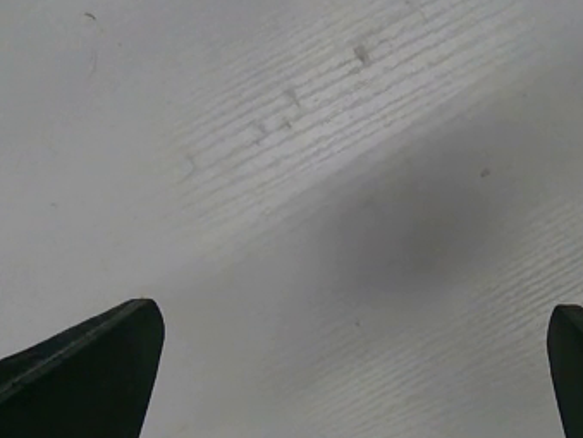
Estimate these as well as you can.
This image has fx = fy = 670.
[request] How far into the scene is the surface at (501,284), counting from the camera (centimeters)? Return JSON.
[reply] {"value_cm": 24.6}
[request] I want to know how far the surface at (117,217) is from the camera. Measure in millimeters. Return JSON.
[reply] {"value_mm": 272}
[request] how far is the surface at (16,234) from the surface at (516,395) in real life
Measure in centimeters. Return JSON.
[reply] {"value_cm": 20.7}
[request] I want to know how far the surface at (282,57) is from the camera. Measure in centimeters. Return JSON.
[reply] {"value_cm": 25.1}
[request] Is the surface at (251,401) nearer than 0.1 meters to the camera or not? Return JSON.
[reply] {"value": false}
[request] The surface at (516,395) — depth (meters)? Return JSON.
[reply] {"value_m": 0.251}
